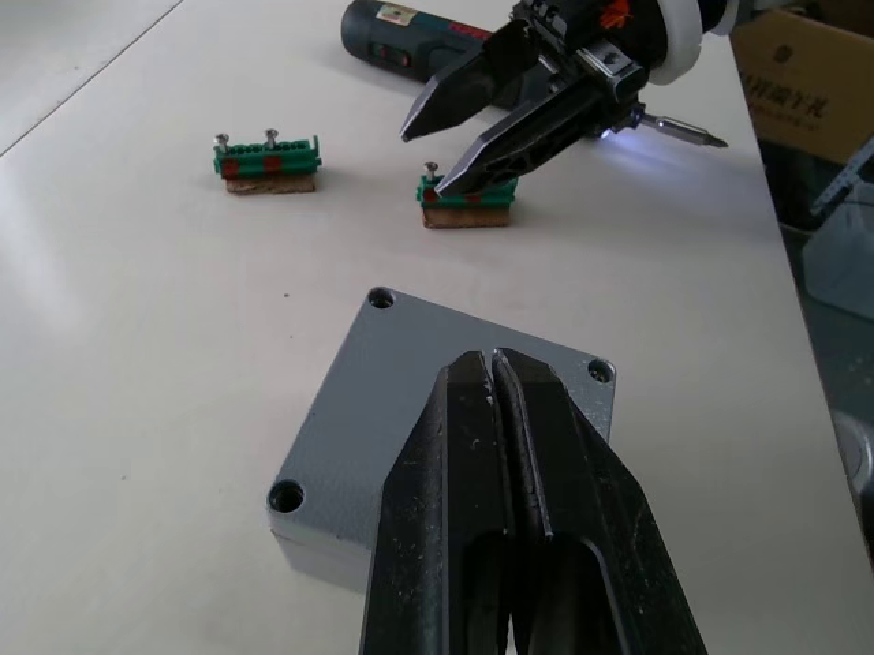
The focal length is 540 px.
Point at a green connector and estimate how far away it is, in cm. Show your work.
Position in the image: (295, 157)
Edges: (214, 162), (319, 155)
Size in pixels = √((319 - 214)² + (162 - 155)²) = 105 px
True size ≈ 4.9 cm
Depth = focal length · true size / size in pixels = 540 · 4.9 / 105 = 25.2 cm
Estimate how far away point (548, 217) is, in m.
0.280
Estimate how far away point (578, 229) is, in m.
0.277
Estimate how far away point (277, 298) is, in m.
0.229
